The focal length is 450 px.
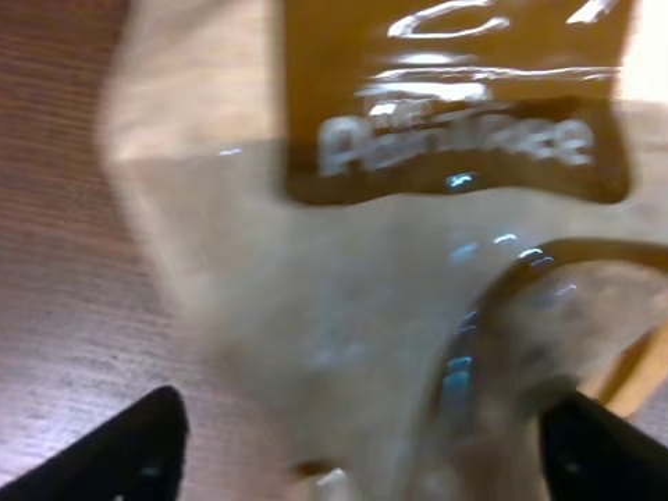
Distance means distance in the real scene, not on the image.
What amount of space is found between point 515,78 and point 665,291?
71 millimetres

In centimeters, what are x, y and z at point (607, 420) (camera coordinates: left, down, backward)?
(-4.5, 2.8, -7.0)

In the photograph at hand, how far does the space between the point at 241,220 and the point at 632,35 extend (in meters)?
0.116

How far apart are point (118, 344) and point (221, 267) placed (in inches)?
1.46

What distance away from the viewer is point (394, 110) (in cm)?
11.9

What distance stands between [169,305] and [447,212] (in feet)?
0.268

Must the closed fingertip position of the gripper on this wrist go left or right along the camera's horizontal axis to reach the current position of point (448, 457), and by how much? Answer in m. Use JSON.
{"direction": "right", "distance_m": 0.023}

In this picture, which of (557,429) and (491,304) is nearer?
(557,429)

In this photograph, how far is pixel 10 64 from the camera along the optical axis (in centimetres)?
13.3

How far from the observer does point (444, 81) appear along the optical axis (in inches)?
4.65

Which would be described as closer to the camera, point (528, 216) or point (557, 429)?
point (557, 429)

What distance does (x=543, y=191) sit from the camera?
0.385 feet

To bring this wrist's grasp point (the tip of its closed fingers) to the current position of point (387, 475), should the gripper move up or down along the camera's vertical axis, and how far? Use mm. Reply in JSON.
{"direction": "down", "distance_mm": 28}

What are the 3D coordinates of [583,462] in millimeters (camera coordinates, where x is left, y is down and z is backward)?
(-43, 37, -74)

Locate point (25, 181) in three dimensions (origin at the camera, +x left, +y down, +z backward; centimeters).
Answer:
(8.6, -1.9, -13.5)

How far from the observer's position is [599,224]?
0.380 ft

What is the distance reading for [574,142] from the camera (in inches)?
4.54

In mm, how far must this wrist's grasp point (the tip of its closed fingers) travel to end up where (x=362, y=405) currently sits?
31

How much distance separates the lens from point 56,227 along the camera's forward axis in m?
0.134

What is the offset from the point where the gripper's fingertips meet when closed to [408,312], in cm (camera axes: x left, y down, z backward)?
(-1.2, -1.7, -2.7)

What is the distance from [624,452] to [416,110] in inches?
3.54

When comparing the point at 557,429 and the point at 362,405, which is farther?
the point at 362,405

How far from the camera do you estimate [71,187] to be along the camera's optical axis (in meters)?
0.133

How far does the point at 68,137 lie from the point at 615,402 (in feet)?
0.555

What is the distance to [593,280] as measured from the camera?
11.6cm
